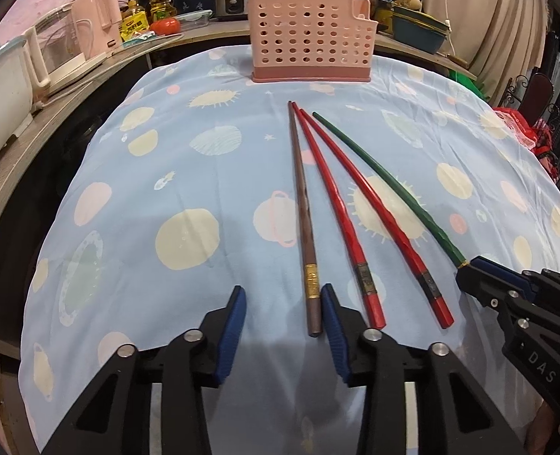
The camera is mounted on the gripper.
Quick one: depth of the pink perforated utensil basket near [312, 36]? -> 23.5 cm.
What is the depth value of the blue cloth near [167, 165]? -> 18.2 cm.
I need to know if the surface at [346, 143] is closer than 40 cm to the camera. Yes or no? -> Yes.
Which object has the greater depth, the surface at [373, 98] or the surface at [137, 335]? -> The surface at [373, 98].
Am I right that the surface at [380, 47] is closer to the camera than the surface at [410, 217], or not? Yes or no? -> No.
From the camera's point of view, which is nearer: the surface at [159, 193] or the surface at [316, 420]? -> The surface at [316, 420].
Tell me how far it is between the blue cloth near [167, 165] and the surface at [159, 193]. -> 3.2 cm.
